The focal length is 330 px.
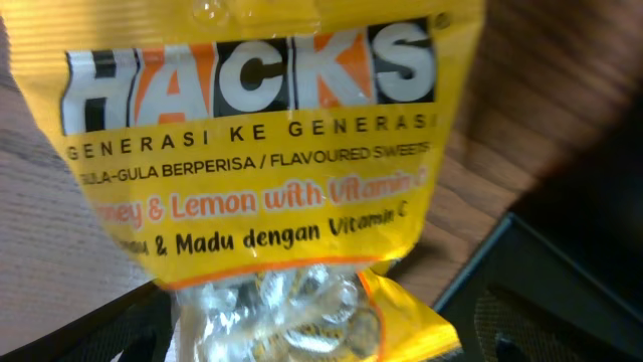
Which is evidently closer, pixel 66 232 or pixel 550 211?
pixel 66 232

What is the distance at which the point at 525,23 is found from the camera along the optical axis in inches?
3.95

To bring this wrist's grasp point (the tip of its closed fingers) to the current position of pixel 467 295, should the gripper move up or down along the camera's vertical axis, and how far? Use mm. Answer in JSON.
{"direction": "down", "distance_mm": 20}

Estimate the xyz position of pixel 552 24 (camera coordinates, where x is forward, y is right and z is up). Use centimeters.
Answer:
(10.2, 7.2, 4.9)

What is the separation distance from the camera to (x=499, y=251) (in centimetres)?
14.2

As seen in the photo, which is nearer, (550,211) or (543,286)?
(543,286)

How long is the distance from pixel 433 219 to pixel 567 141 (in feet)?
0.20

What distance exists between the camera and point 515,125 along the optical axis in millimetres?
118

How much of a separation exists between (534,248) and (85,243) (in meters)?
0.17

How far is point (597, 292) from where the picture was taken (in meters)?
0.11

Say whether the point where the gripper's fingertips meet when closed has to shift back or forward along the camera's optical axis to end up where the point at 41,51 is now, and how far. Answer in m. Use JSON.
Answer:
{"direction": "back", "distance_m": 0.018}

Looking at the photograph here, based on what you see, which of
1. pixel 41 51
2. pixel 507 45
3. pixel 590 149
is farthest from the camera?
pixel 590 149

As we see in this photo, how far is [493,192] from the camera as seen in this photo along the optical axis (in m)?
0.13

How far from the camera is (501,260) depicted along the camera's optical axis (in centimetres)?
14.1

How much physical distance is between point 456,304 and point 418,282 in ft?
0.08

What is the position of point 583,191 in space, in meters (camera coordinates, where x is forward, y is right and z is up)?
(0.140, 0.113, -0.004)

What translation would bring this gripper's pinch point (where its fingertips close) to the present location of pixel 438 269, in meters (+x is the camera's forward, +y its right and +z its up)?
(0.054, 0.053, -0.007)

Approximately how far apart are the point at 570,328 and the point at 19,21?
0.14m

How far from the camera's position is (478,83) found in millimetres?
107

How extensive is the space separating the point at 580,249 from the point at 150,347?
0.15 m

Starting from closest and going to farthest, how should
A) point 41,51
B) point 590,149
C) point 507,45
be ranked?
point 41,51, point 507,45, point 590,149

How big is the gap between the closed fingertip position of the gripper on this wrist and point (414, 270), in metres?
0.07

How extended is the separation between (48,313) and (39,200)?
0.171 feet

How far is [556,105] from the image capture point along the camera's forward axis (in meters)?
0.12

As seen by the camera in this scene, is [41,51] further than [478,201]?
No

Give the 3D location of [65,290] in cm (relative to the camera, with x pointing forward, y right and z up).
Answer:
(11.9, -9.5, -4.0)

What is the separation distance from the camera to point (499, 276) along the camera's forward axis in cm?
14.1
